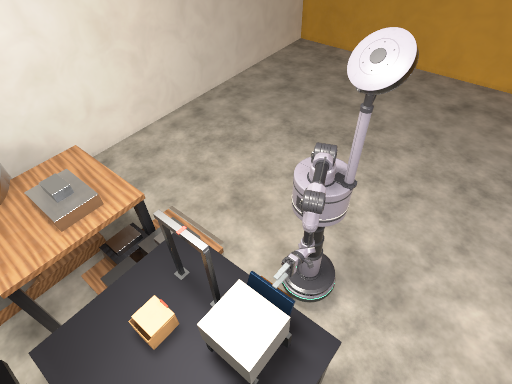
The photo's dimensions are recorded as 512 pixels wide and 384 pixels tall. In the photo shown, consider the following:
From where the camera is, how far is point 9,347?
246.6 centimetres

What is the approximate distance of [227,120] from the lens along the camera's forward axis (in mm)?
4497

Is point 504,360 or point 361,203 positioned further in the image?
point 361,203

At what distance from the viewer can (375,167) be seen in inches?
147.04

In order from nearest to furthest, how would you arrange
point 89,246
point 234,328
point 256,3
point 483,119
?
point 234,328
point 89,246
point 483,119
point 256,3

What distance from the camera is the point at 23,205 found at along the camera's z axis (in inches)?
95.64

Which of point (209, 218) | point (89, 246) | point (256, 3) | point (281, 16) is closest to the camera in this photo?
point (89, 246)

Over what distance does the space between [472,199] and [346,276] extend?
1.683m

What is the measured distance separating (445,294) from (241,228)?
182.6cm

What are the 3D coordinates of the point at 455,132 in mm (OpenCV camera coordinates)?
(2534, -756, 4144)

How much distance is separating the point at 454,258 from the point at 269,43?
14.941 ft

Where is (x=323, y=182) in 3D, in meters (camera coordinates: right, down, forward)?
(0.315, -0.044, 1.524)

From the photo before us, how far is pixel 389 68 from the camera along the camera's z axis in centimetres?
124.2

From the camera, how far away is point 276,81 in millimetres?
5227

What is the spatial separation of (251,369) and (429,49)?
5521 mm

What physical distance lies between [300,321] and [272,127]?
305.3 centimetres

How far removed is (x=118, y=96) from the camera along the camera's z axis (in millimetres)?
3940

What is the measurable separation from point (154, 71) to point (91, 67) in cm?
82.3

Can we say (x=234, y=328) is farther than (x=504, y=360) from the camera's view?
No

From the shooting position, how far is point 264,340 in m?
1.360

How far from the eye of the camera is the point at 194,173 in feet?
12.342

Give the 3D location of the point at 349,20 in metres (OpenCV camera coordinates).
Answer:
(1.612, -2.957, 5.625)

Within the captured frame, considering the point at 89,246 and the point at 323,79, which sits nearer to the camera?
the point at 89,246
